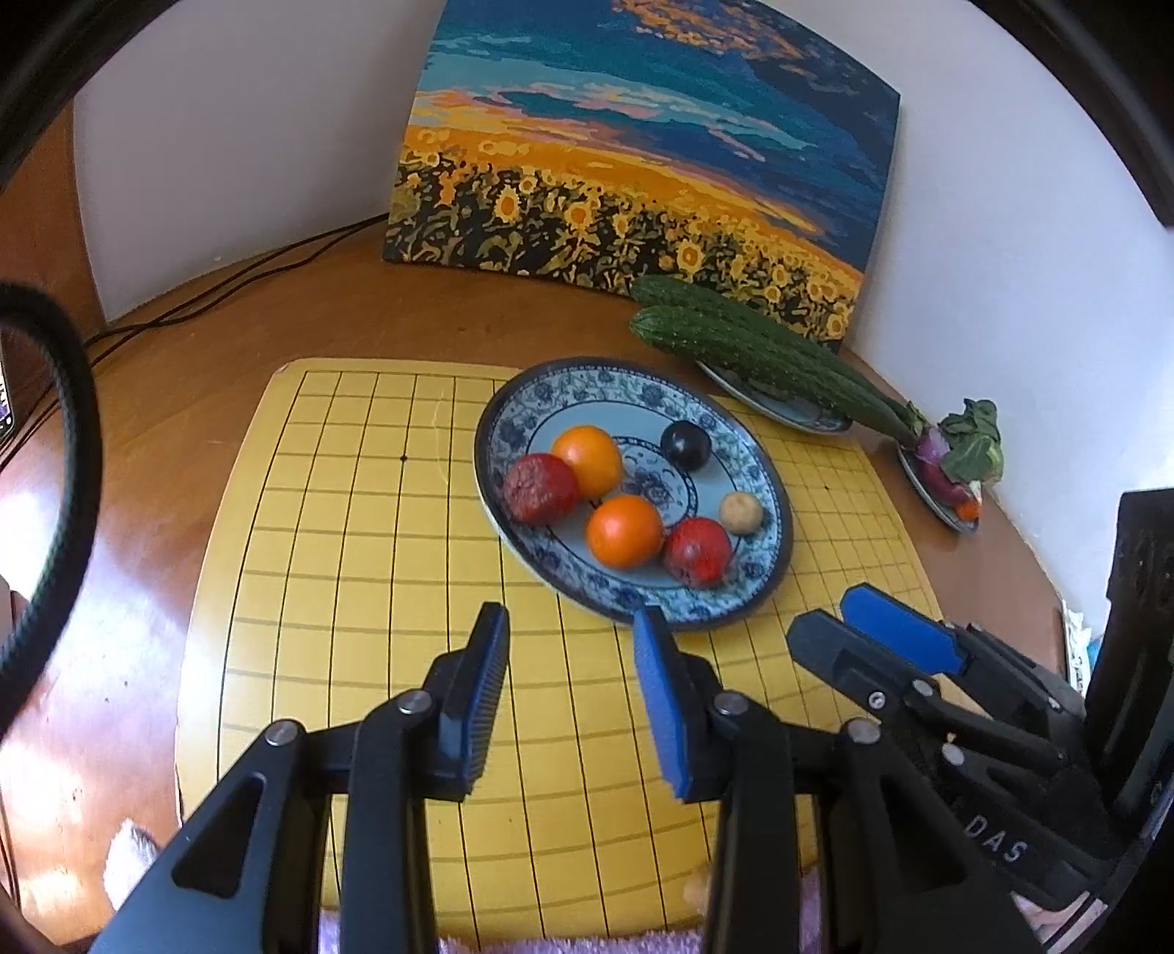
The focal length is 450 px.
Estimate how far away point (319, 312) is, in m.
0.276
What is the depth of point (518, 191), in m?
0.317
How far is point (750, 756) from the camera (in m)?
0.061
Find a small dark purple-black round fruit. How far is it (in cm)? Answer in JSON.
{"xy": [687, 445], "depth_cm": 23.5}
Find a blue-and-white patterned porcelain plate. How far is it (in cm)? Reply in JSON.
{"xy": [548, 398], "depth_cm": 25.0}
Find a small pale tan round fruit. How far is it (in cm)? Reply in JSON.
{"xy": [739, 511], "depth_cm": 21.9}
